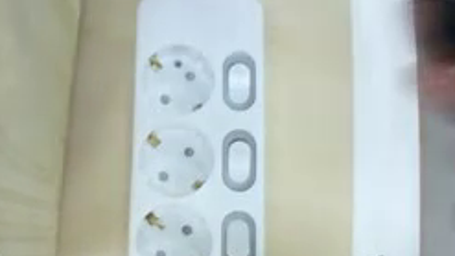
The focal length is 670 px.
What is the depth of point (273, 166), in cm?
37.7
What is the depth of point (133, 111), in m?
0.35
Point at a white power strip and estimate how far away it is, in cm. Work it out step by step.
Pixel: (196, 186)
Edge pixels: (133, 139), (264, 139)
Size in the image = 264 − 133 = 131 px
True size ≈ 6.8 cm
Depth = focal length × true size ÷ size in the image = 670 × 6.8 ÷ 131 = 34.8 cm
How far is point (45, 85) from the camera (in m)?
0.32
